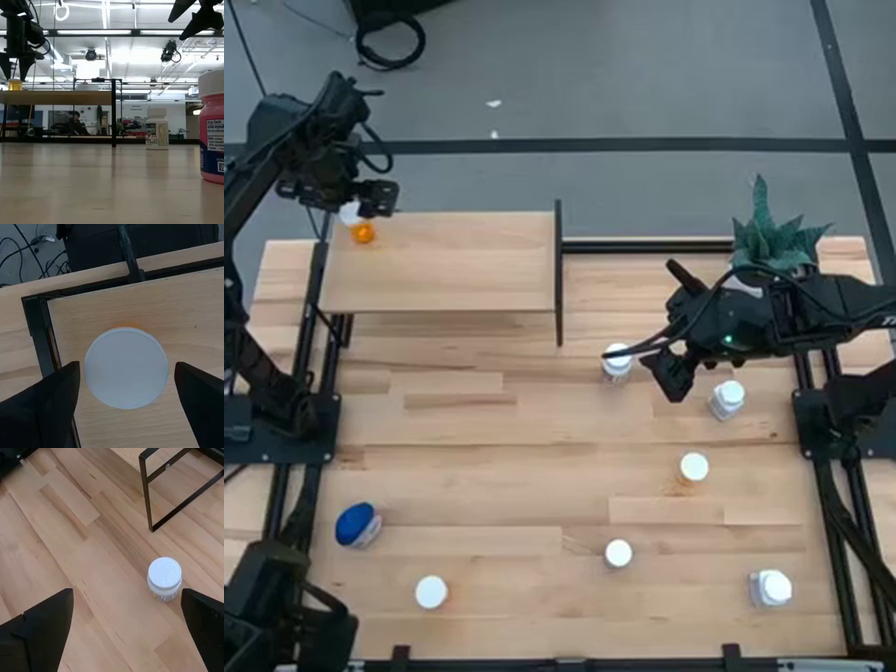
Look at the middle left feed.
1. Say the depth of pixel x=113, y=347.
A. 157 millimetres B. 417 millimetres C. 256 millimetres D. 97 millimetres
D
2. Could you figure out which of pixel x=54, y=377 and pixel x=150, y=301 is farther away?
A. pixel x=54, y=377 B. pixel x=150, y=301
B
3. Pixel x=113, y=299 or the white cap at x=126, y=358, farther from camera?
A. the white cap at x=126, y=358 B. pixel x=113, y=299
B
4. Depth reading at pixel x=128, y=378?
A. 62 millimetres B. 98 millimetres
B
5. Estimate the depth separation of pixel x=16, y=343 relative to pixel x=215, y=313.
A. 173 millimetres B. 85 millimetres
A
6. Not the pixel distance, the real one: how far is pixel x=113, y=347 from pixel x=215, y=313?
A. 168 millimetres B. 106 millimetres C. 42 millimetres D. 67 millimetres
B
